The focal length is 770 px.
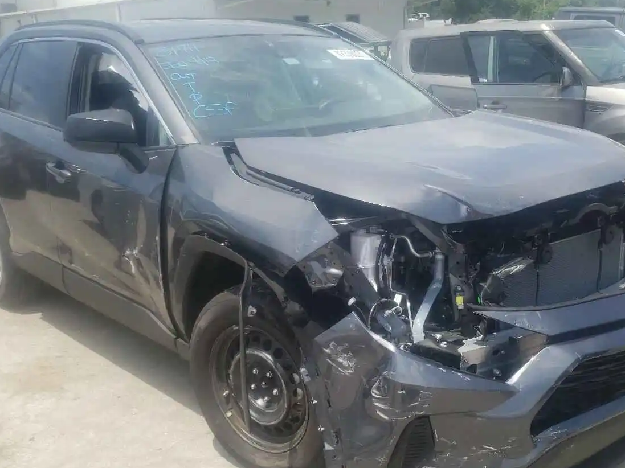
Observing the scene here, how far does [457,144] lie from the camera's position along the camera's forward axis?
3337mm

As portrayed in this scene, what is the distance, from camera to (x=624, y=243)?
3.41m

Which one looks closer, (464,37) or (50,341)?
(50,341)

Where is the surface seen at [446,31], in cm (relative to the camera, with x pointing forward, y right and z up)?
(837, 147, 222)

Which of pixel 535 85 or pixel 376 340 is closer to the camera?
pixel 376 340

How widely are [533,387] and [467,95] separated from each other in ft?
18.9

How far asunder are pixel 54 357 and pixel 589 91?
5188 mm

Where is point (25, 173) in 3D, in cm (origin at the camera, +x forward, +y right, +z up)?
(451, -166, 35)

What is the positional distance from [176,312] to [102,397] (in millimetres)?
978

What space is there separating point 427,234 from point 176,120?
1388 mm

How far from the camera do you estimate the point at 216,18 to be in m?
4.50

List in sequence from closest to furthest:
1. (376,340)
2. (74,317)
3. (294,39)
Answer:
1. (376,340)
2. (294,39)
3. (74,317)

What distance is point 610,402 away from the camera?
8.94 feet

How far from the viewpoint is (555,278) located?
3.03 meters

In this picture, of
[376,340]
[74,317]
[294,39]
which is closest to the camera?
[376,340]

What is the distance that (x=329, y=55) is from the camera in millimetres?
4305

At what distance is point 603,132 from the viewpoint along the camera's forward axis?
6.91 metres

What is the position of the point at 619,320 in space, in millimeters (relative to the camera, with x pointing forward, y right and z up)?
(2669, 1079, -304)

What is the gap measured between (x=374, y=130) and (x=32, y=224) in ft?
7.22

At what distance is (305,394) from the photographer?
9.45ft

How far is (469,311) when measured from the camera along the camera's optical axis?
264cm

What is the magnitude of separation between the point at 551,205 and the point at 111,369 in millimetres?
2742
